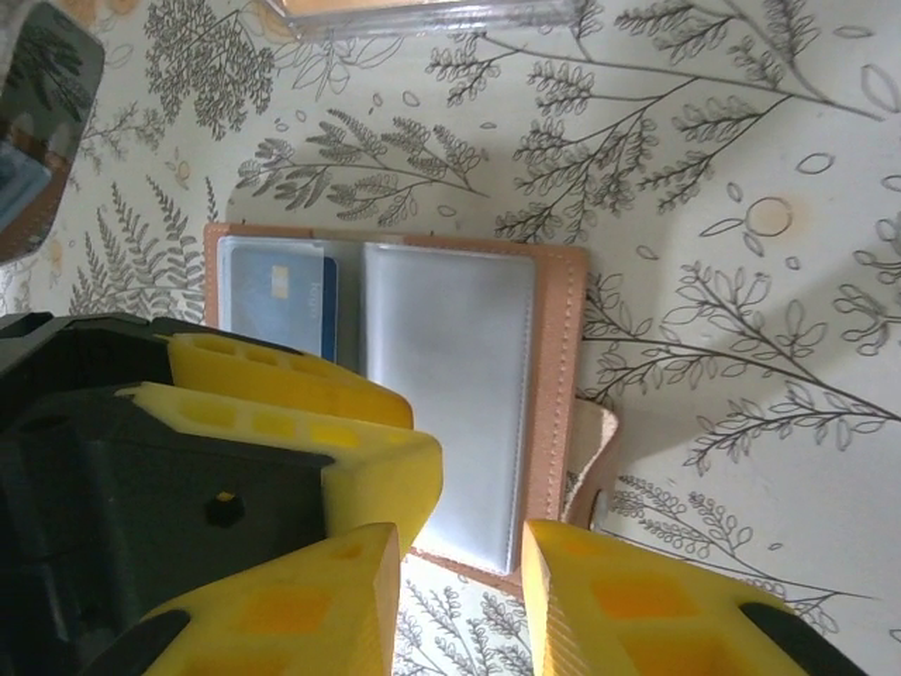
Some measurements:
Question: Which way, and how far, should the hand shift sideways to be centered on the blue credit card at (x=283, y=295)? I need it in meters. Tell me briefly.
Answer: 0.060 metres to the left or so.

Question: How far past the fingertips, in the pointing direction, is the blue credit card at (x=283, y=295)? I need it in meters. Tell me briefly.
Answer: 0.110 metres from the fingertips.

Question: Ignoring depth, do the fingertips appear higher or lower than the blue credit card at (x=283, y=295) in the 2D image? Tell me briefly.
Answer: The fingertips are lower in the 2D image.

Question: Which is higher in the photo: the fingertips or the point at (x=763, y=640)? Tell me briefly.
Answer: The fingertips are higher in the photo.

